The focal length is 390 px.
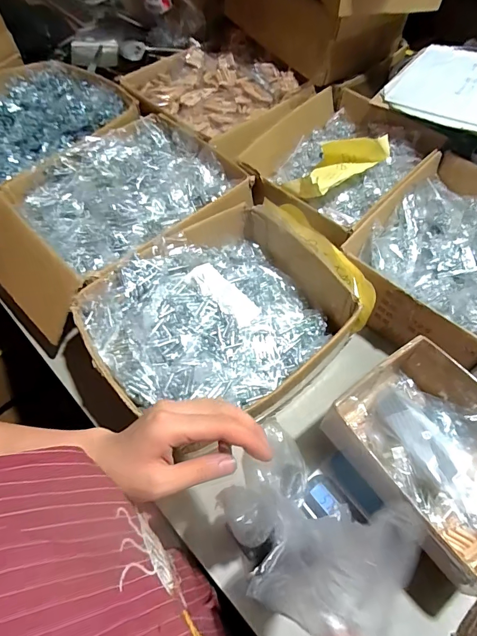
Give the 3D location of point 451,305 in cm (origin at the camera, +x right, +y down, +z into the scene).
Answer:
(31.6, -1.8, 55.7)

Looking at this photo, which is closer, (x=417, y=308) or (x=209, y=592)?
(x=209, y=592)

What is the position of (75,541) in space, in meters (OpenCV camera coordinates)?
(-0.103, 0.143, 0.250)

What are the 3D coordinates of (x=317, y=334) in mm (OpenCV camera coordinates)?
(119, 26, 574)

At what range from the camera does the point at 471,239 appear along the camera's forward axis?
0.620 meters

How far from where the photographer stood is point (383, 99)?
0.694 m

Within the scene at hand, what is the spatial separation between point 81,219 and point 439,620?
735 millimetres

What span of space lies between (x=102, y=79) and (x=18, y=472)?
762 mm

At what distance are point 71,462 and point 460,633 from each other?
463 millimetres

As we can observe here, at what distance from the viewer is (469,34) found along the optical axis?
0.777 m

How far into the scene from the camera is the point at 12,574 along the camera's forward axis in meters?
0.211

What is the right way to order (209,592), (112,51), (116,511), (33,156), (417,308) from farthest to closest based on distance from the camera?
(112,51) > (33,156) > (417,308) > (209,592) > (116,511)

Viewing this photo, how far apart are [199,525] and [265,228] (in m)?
0.436

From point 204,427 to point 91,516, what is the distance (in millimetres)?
96

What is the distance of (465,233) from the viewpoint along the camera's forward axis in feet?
2.070

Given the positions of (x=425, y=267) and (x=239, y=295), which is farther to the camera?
(x=425, y=267)

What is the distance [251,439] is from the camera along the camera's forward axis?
1.018 feet

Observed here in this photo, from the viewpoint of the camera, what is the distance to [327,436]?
501 millimetres

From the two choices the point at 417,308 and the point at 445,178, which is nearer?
the point at 417,308

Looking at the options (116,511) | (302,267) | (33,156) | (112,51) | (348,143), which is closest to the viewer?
(116,511)

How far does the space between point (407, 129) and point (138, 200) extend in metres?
0.492

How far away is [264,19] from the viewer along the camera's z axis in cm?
77.1

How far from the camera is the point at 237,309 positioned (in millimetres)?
553
